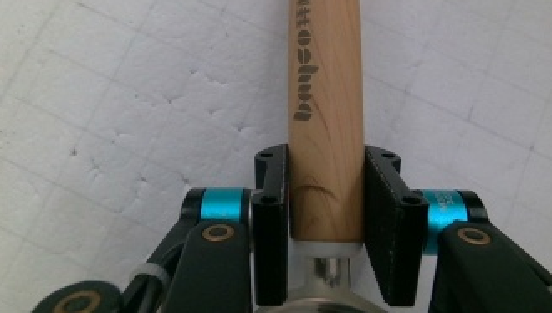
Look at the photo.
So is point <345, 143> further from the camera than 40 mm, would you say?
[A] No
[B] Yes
B
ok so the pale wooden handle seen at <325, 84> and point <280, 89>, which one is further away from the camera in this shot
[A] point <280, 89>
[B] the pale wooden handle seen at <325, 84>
A
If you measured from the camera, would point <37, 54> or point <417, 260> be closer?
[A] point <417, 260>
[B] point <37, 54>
A
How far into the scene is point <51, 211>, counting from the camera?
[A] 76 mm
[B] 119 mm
B
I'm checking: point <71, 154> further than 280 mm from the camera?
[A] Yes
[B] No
B
